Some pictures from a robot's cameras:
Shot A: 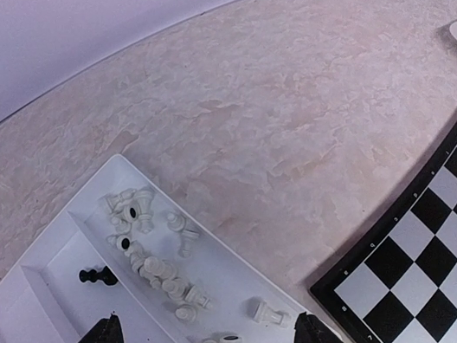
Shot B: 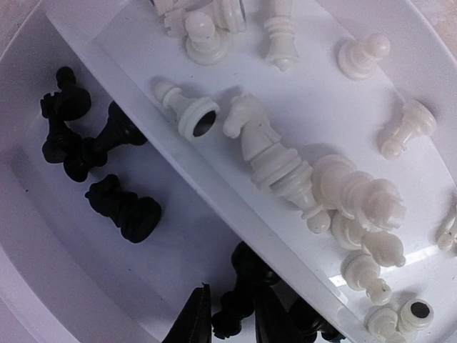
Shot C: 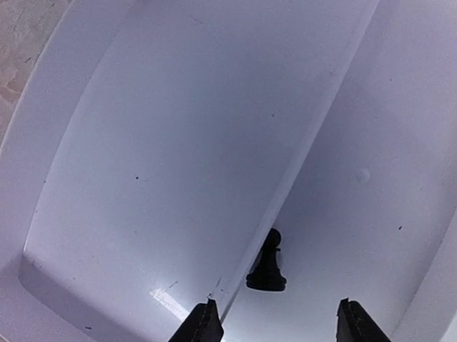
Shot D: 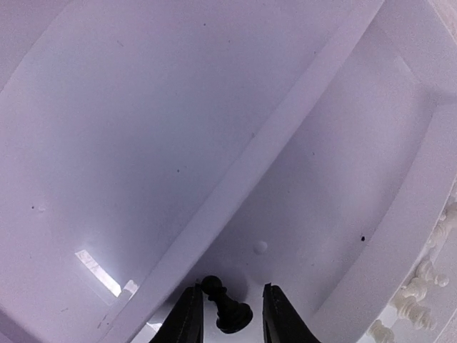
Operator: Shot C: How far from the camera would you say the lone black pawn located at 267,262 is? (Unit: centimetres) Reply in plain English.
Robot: The depth is 12.8 centimeters.
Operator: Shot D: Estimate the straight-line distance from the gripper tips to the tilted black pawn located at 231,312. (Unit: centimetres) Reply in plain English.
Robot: That's about 0.7 centimeters.
